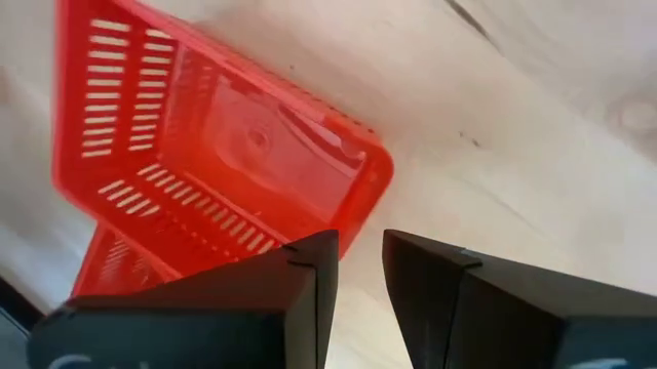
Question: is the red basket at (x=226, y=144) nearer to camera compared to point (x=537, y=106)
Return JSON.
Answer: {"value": false}

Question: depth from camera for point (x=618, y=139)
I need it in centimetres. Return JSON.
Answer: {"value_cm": 13.2}

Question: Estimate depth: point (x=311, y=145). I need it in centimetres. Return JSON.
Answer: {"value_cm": 18.8}

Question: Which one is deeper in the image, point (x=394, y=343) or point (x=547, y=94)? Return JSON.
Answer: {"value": "point (x=394, y=343)"}

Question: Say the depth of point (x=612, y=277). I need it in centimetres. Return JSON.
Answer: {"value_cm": 14.8}

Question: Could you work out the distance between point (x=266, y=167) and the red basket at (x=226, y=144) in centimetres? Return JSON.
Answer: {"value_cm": 3.2}

